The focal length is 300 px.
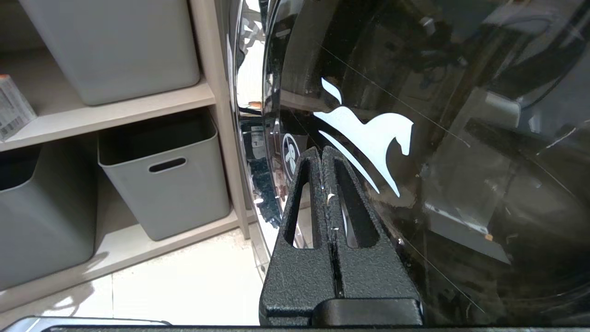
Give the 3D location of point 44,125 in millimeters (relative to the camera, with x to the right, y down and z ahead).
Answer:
(-458, -74, 539)

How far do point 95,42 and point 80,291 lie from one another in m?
0.627

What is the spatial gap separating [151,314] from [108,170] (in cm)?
36.6

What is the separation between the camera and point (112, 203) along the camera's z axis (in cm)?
90.0

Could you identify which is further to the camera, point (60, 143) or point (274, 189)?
point (60, 143)

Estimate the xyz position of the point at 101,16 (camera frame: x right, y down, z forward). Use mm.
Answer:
(-318, -245, 484)

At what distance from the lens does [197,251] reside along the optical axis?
848mm

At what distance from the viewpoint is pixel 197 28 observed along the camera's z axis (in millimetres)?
556

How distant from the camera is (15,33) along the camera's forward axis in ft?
2.442

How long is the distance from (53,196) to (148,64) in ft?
1.200

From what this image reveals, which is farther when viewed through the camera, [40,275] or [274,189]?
[40,275]

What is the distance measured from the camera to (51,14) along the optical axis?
45.7 centimetres

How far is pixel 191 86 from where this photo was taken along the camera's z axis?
0.633 metres

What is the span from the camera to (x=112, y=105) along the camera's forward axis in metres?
0.584

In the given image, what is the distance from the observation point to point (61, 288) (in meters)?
0.753

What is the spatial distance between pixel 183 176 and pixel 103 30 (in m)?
0.334

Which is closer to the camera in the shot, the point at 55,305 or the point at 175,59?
the point at 175,59

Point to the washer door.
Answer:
(414, 138)
